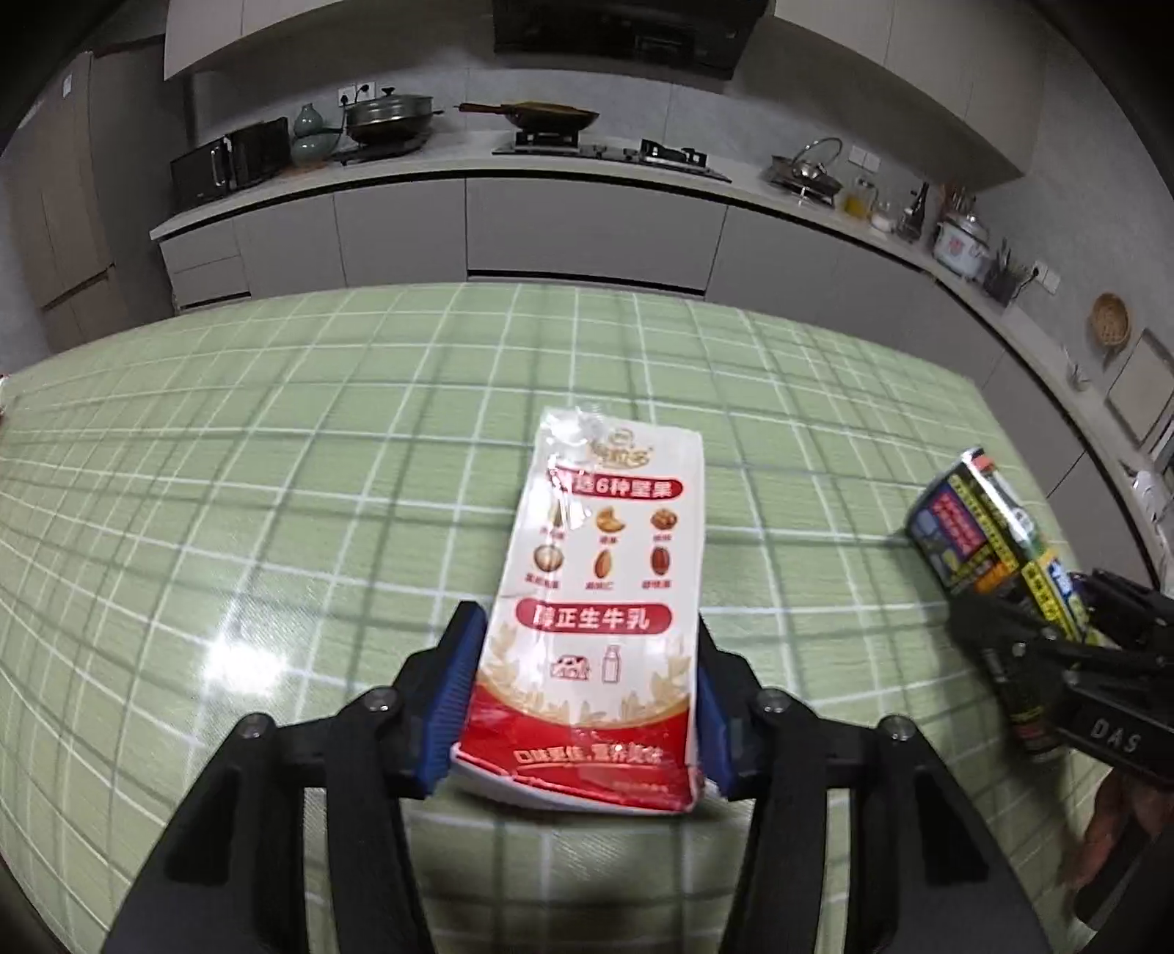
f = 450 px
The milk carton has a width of 0.048 meters.
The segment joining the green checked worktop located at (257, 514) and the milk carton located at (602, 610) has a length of 0.141 meters.
